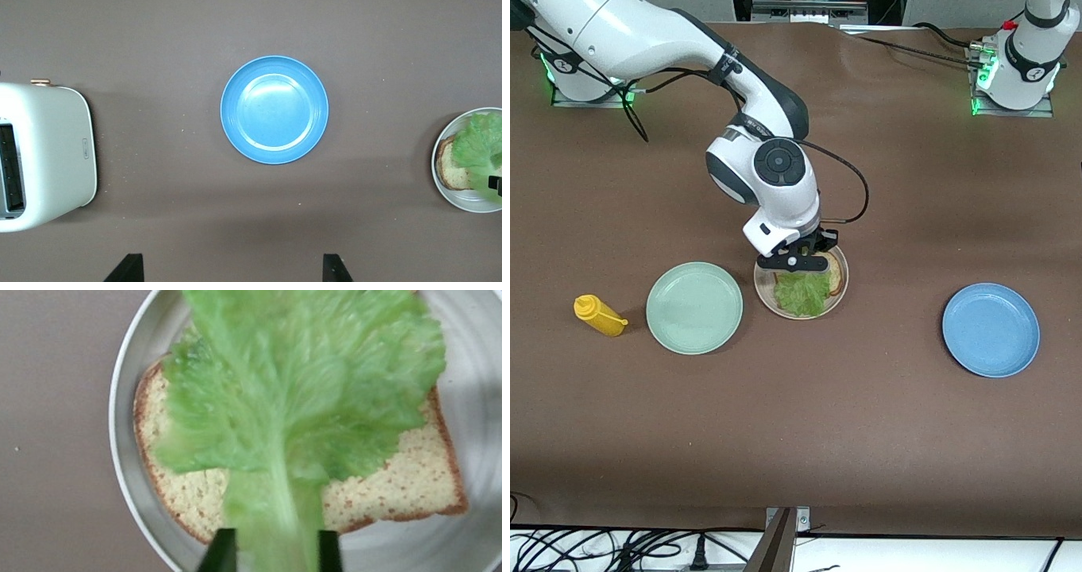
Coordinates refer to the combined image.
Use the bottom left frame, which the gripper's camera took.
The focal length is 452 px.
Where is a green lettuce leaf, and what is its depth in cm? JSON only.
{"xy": [295, 381], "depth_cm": 17.9}
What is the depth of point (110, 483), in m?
0.245
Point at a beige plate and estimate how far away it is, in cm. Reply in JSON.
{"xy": [491, 415], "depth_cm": 21.0}
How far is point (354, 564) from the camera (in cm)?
23.1
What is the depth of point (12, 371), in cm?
24.1
